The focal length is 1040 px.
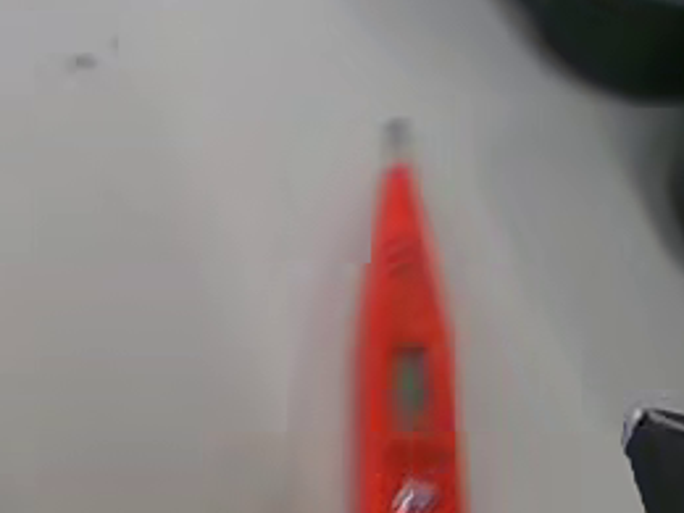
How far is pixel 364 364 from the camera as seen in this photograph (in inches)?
7.42

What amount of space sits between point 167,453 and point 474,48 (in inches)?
5.34

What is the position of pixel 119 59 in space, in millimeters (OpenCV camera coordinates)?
(-51, -45, 241)

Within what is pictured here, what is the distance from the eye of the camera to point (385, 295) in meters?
0.198

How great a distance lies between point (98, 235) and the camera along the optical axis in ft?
0.668

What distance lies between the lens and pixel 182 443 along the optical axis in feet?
0.574

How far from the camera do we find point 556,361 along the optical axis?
7.89 inches

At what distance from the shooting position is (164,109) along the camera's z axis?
23.1cm

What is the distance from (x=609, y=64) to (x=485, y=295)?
7.6 cm

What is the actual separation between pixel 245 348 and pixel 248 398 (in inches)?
0.43

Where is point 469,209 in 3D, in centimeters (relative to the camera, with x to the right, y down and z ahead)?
(2.5, -0.9, 22.3)

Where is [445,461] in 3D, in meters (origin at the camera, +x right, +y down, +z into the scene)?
(0.017, 0.034, 0.172)

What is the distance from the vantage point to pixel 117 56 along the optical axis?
0.792 feet

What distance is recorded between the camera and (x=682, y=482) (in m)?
0.097

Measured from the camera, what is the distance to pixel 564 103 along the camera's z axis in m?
0.253

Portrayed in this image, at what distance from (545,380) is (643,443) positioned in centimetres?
9.2
